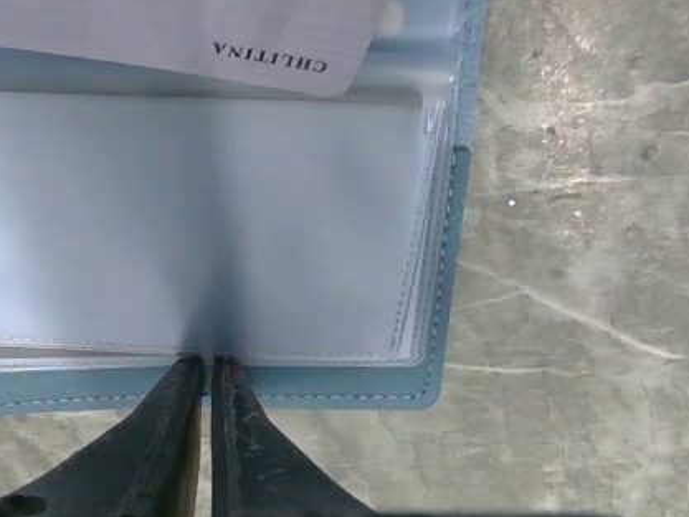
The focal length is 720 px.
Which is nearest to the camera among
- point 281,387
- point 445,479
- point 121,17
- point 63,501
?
point 63,501

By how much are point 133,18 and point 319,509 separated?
71 mm

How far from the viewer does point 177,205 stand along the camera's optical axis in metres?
0.12

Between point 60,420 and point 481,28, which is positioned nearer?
point 481,28

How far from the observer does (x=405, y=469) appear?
16.7 centimetres

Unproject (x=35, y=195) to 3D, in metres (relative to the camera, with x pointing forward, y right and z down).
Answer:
(0.119, -0.054, -0.011)

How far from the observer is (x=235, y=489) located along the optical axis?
7.9 cm

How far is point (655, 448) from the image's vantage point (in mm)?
168

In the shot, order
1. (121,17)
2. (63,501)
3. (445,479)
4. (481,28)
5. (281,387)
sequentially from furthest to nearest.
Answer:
1. (445,479)
2. (281,387)
3. (481,28)
4. (121,17)
5. (63,501)

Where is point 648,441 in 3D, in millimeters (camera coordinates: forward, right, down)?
(167, 66, 41)

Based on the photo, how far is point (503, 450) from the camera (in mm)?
166

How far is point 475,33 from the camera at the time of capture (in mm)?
123

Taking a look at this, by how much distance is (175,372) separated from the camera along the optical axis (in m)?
0.13

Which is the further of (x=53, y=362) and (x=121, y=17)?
(x=53, y=362)

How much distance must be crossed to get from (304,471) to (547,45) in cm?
8.2

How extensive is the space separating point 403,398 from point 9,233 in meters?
0.09

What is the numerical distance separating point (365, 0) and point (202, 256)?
52mm

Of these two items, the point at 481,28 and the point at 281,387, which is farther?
the point at 281,387

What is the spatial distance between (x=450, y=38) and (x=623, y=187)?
0.144ft

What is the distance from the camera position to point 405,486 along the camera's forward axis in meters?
0.17

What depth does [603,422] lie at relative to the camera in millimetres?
164

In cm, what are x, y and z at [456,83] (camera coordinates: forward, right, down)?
(12.4, 1.8, -2.9)

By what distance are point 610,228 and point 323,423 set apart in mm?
71
